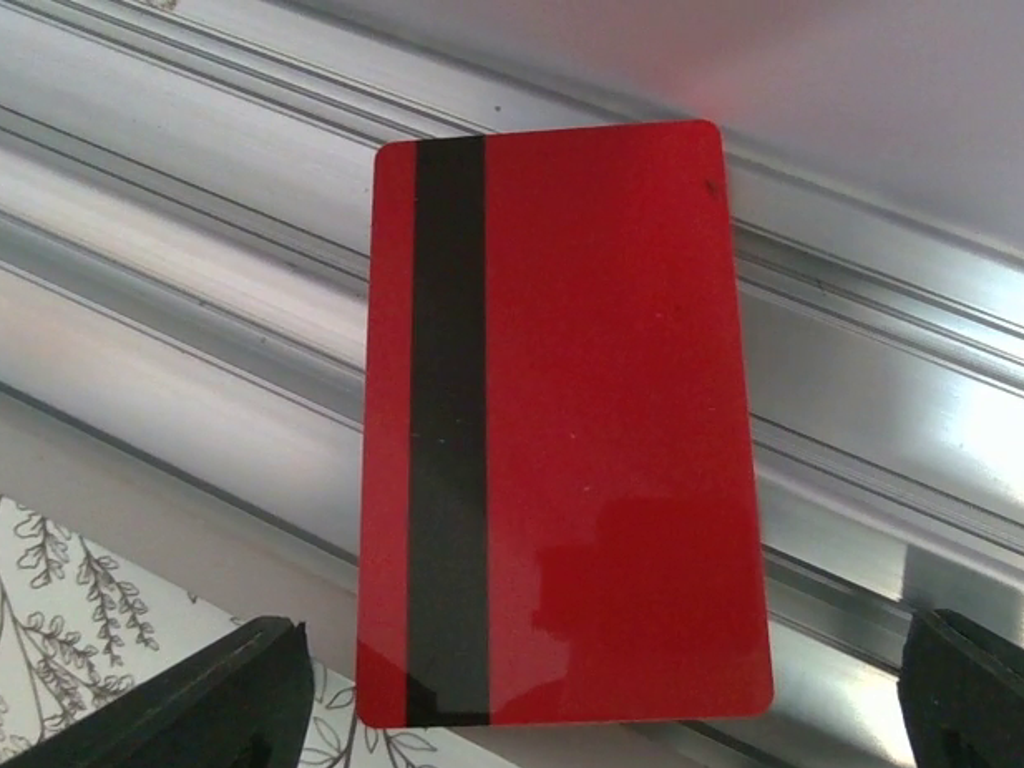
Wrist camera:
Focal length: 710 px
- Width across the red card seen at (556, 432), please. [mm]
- Around 53 mm.
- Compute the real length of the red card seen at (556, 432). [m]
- Around 0.08 m.
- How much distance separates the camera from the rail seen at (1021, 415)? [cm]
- Around 12 cm.
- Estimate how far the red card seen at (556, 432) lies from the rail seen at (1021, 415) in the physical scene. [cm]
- Around 8 cm.
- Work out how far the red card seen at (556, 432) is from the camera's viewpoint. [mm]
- Around 98 mm.
